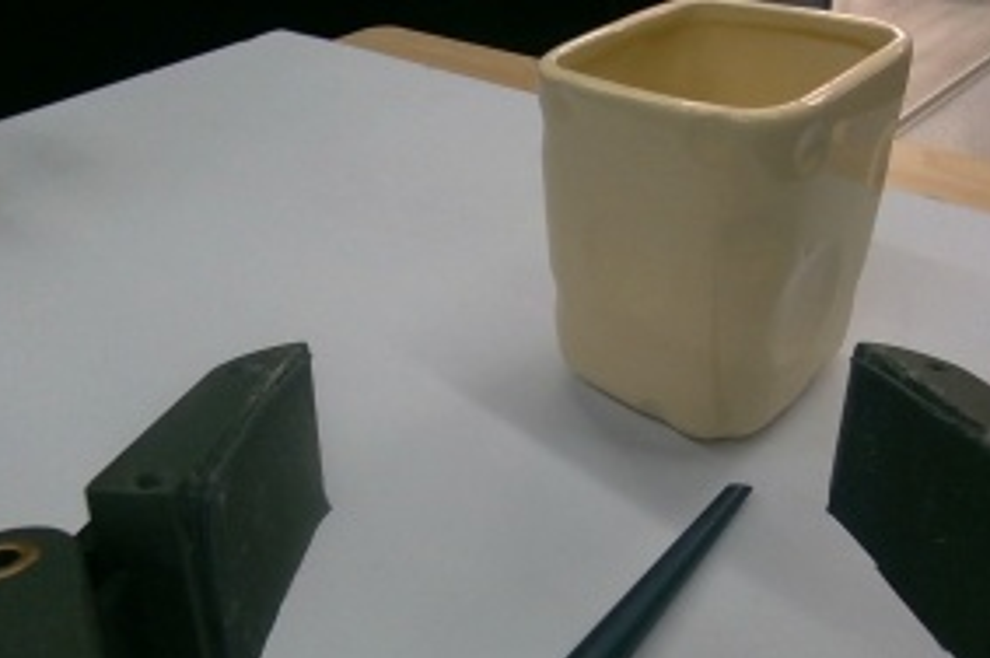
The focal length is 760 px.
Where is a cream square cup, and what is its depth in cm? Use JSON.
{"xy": [701, 302], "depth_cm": 20.9}
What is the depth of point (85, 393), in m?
0.303
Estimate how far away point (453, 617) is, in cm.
21.1
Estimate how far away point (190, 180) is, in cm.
44.6
